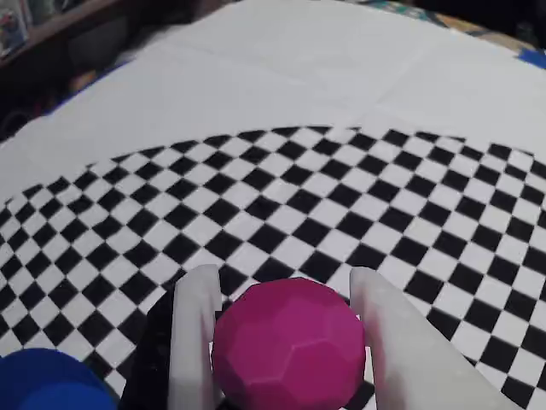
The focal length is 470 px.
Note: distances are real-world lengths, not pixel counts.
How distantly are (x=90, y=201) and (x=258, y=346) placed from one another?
294 millimetres

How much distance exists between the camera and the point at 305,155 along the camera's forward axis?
363 millimetres

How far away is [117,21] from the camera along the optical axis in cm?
111.9

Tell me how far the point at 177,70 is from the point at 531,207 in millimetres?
387

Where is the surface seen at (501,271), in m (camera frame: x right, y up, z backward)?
(0.124, -0.045, -0.274)

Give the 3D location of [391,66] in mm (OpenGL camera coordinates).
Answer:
(90, 144, -475)

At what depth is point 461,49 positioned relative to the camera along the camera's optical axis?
0.508m

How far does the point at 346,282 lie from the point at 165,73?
33.5cm

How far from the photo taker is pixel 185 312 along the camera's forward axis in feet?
0.307

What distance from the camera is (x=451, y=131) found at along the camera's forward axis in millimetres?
384

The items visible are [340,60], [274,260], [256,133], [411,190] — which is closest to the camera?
[274,260]

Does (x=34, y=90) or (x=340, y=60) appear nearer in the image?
(x=340, y=60)

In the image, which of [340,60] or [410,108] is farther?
[340,60]

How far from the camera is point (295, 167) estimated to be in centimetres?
35.4

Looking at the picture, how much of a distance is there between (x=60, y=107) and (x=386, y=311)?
481 mm

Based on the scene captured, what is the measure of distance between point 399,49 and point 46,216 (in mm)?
413

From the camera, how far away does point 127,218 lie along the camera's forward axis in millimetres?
318

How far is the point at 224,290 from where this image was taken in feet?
0.894

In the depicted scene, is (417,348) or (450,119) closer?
(417,348)

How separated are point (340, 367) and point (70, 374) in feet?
0.636

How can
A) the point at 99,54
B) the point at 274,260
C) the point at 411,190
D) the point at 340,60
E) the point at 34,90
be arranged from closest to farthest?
the point at 274,260, the point at 411,190, the point at 340,60, the point at 34,90, the point at 99,54

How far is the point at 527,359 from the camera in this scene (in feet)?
0.734

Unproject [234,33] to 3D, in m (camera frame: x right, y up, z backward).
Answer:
(-0.092, 0.213, -0.556)
